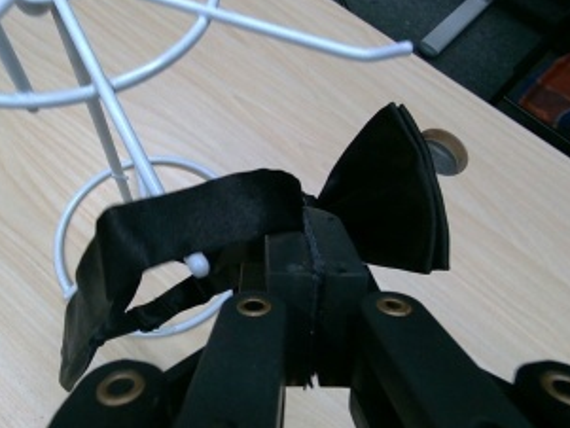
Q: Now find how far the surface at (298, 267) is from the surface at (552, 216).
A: 36.2 centimeters
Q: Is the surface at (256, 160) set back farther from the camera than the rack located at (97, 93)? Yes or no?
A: Yes
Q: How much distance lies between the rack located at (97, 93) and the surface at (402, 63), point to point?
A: 36.5 centimeters
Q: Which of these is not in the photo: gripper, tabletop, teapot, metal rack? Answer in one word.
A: Teapot
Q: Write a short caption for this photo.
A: Robot gripper holding dark fabric item
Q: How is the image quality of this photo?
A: It is a little soft and grainy, but the main objects are clear enough to make out.
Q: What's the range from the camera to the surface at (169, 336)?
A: 27.0 centimeters
